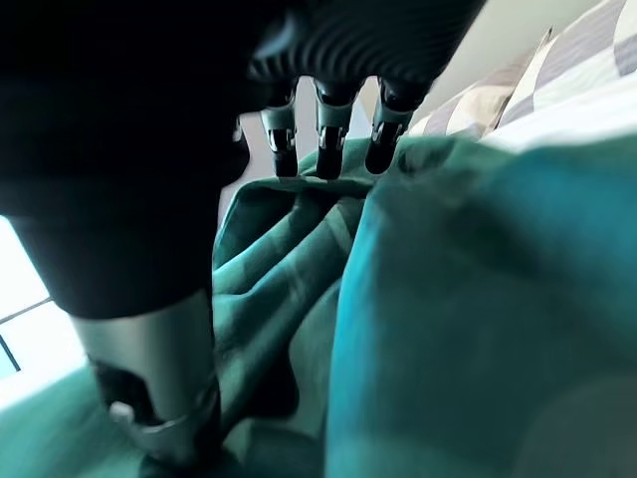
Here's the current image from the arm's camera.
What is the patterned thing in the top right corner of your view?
It looks like a pillow with a checkered pattern.
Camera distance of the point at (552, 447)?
0.066 m
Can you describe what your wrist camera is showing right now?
My black robotic hand with silver finger joints is reaching over a rumpled piece of teal-green fabric. Behind it, at the upper right, there is something white and a checkered item that looks like a pillow, and bright light comes in from the left.
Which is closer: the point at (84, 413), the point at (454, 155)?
The point at (84, 413)
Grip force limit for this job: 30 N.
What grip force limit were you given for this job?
30 N.
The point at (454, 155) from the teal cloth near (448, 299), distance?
0.090 m
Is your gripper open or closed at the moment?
It looks open.
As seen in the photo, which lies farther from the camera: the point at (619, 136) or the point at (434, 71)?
The point at (619, 136)
